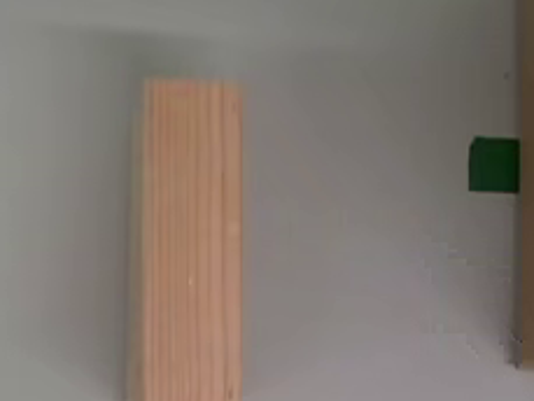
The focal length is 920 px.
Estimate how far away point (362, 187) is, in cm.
39.4
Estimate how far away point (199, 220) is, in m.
0.317
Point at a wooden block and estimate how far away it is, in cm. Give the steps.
Pixel: (185, 180)
Endpoints: (134, 252), (241, 252)
Size in pixels = 241 - 134 = 107 px
Real size ≈ 3.7 cm
Depth = focal length * real size / size in pixels = 920 * 3.7 / 107 = 31.8 cm
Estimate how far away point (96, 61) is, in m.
0.368
